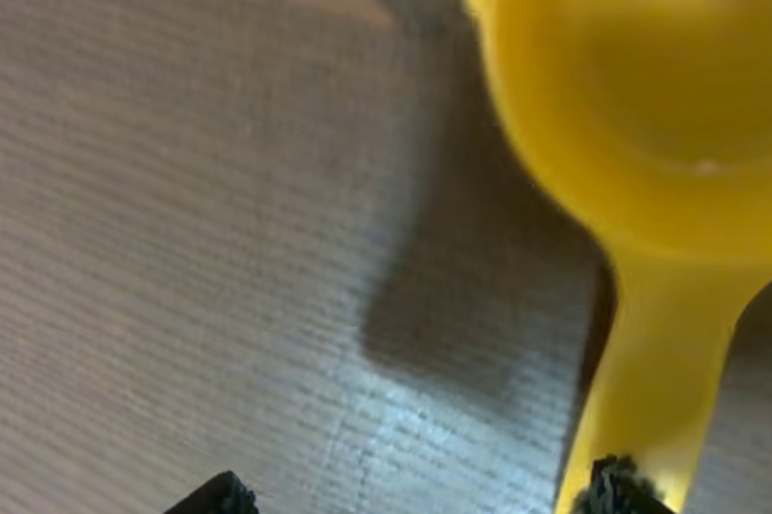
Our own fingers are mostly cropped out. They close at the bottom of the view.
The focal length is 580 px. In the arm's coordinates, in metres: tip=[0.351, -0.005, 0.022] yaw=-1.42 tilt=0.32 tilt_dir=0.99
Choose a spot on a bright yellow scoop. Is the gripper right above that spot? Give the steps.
Bright yellow scoop: at (685, 145)
Where the gripper would land: (453, 427)
Offset right in the image ≈ 0.039 m
Offset up in the image ≈ 0.059 m
Image right, in the arm's axes = (cos(yaw), sin(yaw)) = (cos(-1.42), sin(-1.42)) = (0.150, -0.989)
Image up, in the arm's axes = (-sin(yaw), cos(yaw)) = (0.989, 0.150)
Move = offset right * image right + offset up * image up = 0.039 * (0.150, -0.989) + 0.059 * (0.989, 0.150) = (0.064, -0.030) m
Target = tip + move = (0.351, -0.005) + (0.064, -0.030) = (0.415, -0.035) m
Distance to move = sqrt(0.064^2 + (-0.030)^2) = 0.071 m
Lined up (within 0.02 m)? 0.071 >= 0.02, so no
